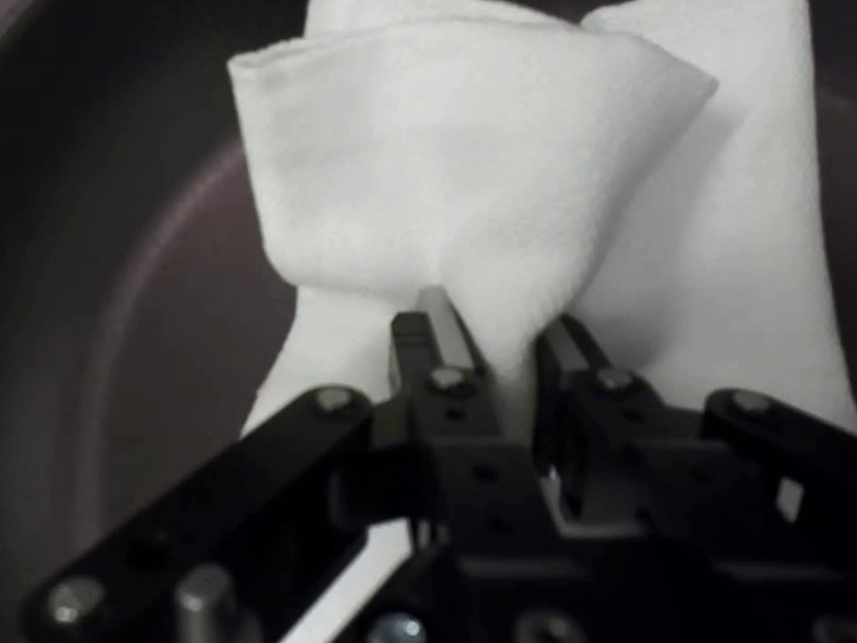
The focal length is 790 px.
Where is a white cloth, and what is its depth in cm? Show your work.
Location: (498, 155)
Edges: (256, 197), (817, 197)
Size in the image = 817 − 256 = 561 px
Real size ≈ 11.1 cm
Distance from the camera = focal length × real size / size in the image = 790 × 11.1 / 561 = 15.6 cm
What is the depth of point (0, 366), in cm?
18.7
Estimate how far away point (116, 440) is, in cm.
20.8
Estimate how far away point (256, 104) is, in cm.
15.9
